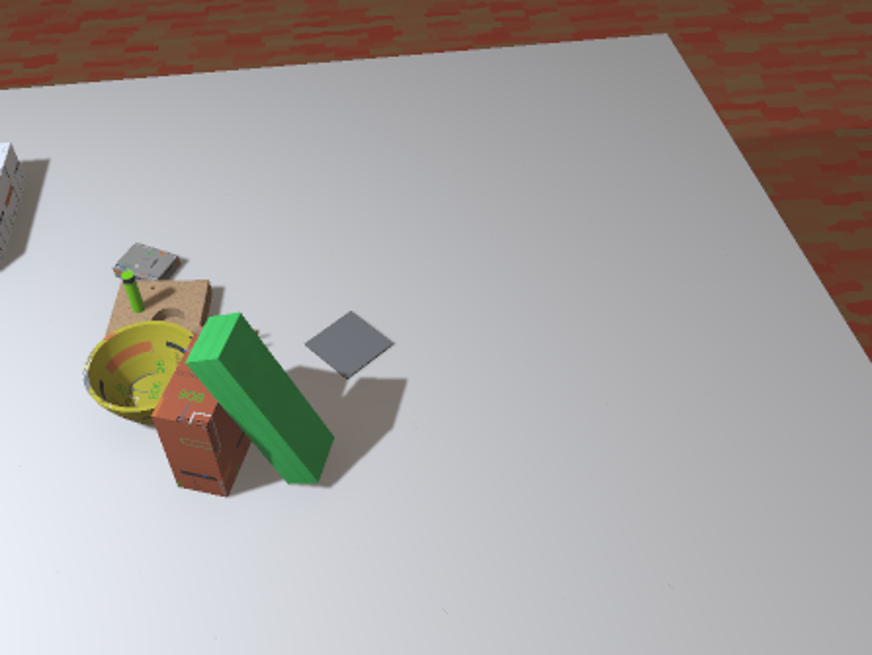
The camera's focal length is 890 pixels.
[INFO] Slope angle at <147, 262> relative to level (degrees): 0
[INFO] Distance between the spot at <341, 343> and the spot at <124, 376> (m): 0.207
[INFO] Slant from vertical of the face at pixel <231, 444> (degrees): 0
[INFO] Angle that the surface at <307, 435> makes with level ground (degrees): 66
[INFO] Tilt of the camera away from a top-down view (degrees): 42
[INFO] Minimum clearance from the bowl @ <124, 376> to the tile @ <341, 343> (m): 0.107
